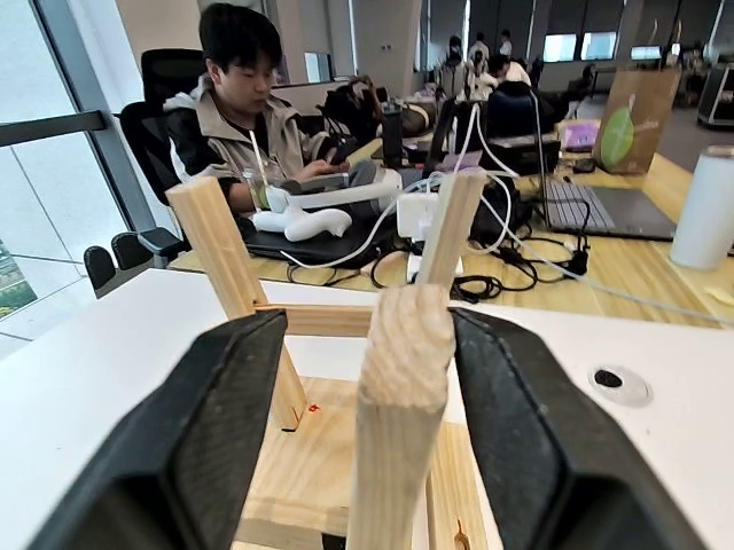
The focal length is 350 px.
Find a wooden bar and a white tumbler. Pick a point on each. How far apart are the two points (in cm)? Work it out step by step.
Wooden bar: pixel (411, 344), depth ≈ 9.6 cm
White tumbler: pixel (704, 234), depth ≈ 55.0 cm
Difference in the image plane ≈ 53.6 cm
Depth difference = 55.0 - 9.6 = 45.4 cm
Straight-line distance = √(difference in the image plane² + depth difference²) = √(53.6² + 45.4²) = 70.2 cm
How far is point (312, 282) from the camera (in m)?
0.604
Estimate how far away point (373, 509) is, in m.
0.113
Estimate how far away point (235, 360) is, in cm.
7.0
